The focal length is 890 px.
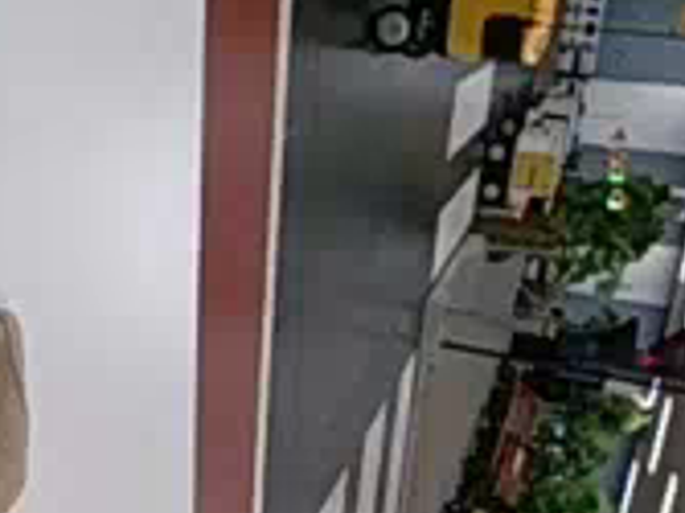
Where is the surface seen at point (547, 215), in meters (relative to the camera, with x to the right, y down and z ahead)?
(1.924, -0.369, 8.924)

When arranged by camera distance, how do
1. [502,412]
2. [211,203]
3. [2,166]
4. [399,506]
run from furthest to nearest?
[502,412] > [399,506] > [211,203] > [2,166]

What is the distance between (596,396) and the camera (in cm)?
1382.8

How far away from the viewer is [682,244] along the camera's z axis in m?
14.075

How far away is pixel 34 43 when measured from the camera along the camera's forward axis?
0.380 meters

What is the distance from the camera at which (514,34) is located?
12.731ft

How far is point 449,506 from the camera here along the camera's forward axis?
10376mm

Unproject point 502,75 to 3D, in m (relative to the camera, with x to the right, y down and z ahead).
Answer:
(1.462, -1.674, 8.833)

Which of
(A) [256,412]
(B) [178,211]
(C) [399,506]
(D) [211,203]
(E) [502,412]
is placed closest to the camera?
(B) [178,211]

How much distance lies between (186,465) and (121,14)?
30.9cm

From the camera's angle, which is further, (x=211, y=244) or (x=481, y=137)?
(x=481, y=137)

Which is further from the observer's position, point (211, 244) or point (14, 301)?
point (211, 244)

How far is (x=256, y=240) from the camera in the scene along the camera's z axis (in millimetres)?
3071

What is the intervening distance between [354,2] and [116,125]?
138.28 inches

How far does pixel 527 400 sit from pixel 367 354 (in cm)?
910.4

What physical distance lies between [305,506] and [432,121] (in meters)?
2.746

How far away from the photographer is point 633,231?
30.031 ft

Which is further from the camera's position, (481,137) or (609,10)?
(609,10)

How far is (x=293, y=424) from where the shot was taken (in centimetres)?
387.3

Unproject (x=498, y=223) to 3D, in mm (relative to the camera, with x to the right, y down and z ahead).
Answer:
(1437, -290, 8746)

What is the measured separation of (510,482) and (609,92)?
6478 mm

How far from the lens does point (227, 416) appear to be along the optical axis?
10.051 ft

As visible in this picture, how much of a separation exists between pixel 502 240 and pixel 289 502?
16.766 feet
